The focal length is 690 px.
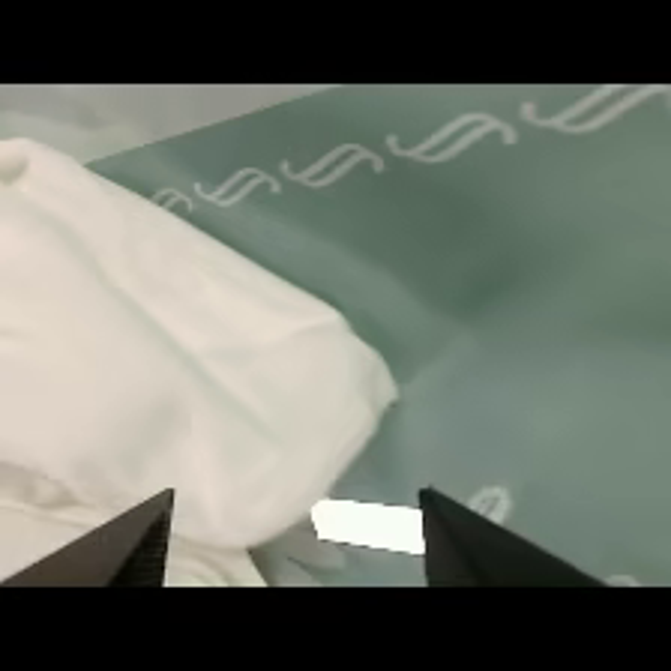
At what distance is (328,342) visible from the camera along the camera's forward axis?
213 mm

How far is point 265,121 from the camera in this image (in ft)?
0.650

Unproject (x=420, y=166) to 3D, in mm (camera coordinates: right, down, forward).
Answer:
(33, -53, 175)

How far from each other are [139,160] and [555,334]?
0.485 feet

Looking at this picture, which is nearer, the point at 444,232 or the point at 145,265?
the point at 444,232

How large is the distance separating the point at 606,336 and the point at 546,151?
45 millimetres

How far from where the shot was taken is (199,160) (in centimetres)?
21.9

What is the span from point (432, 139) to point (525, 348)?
0.189 feet

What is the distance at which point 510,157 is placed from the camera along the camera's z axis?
161 millimetres

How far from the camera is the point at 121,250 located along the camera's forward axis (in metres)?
0.250

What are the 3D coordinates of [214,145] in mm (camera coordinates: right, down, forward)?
(-24, -71, 213)

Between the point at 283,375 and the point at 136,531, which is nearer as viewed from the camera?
the point at 136,531

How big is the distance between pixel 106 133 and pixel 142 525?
143 mm

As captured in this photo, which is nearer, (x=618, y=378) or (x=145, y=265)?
(x=618, y=378)

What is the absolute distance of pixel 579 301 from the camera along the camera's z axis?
0.163 metres

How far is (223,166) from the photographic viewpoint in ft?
0.703

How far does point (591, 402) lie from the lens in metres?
0.169

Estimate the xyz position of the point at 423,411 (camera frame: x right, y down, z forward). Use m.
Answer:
(0.040, 0.012, 0.205)

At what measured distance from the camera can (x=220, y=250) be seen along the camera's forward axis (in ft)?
0.762

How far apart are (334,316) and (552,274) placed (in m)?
0.068
